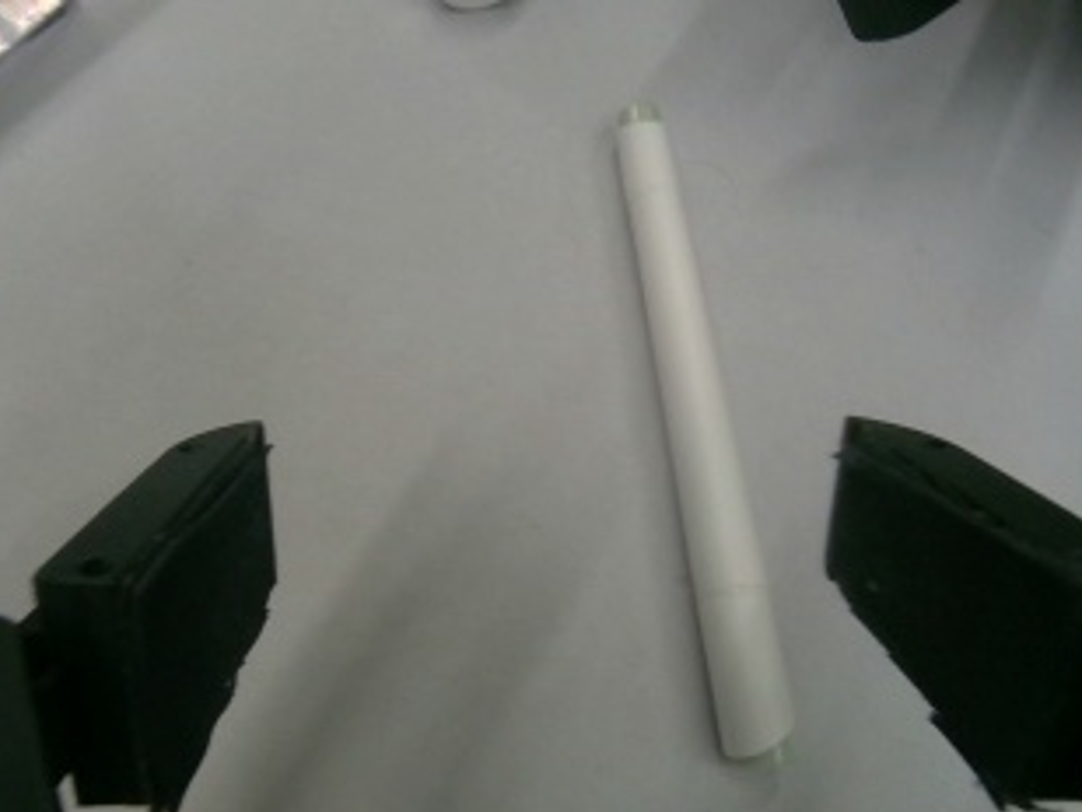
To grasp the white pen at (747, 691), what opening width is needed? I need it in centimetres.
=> 1.2 centimetres
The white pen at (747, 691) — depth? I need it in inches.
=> 5.1 inches
